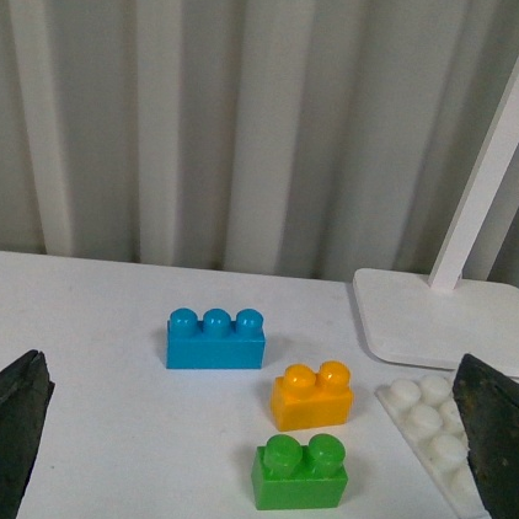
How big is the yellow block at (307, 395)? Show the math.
Real size ≈ 7.3 cm
Opposite edges: (271, 400), (352, 390)
Size in pixels = sqrt((352 - 271)^2 + (400 - 390)^2) = 82 px
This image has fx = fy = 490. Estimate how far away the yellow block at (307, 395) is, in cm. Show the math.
Distance = focal length * real size / size in pixels = 490 * 7.3 / 82 = 43.6 cm
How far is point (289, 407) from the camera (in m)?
0.422
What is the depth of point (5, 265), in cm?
65.0
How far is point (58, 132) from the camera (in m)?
0.605
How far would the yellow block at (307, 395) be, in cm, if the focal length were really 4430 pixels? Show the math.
Distance = focal length * real size / size in pixels = 4430 * 7.3 / 82 = 394.4 cm
